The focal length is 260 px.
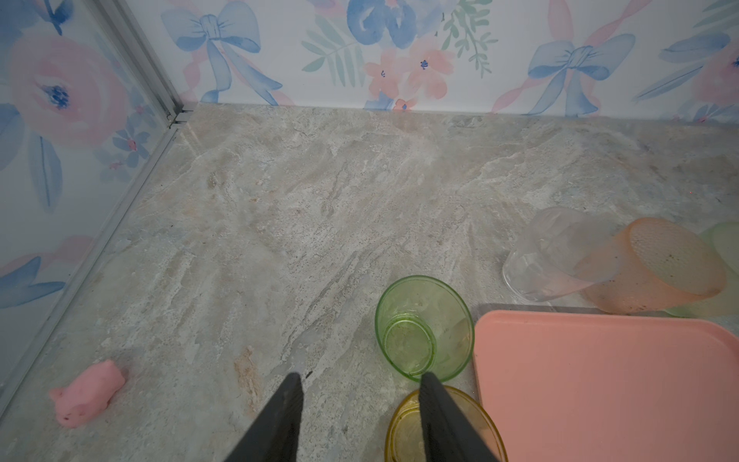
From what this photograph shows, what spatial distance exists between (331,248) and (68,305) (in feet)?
0.972

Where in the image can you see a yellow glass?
(403, 432)

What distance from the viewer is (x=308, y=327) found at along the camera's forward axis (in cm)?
26.8

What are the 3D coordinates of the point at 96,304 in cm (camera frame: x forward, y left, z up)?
(27.7, 28.6, -6.7)

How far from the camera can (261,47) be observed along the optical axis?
1.358ft

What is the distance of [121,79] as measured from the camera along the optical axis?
15.80 inches

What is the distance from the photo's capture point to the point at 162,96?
1.492 feet

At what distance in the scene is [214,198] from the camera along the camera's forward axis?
1.152 ft

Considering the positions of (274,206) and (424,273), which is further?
(274,206)

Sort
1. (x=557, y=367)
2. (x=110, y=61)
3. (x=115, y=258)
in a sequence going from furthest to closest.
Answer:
(x=110, y=61) > (x=115, y=258) > (x=557, y=367)

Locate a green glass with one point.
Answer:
(423,332)

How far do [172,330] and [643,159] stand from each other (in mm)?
673

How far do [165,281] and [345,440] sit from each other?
0.247m

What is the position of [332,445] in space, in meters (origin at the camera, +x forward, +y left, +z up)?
(0.219, 0.026, -0.165)

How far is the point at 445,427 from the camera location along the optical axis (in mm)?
67

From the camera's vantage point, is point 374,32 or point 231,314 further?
point 374,32

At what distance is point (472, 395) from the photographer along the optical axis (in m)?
0.239

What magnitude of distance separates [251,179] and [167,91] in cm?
26.5

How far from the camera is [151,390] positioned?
0.778 ft
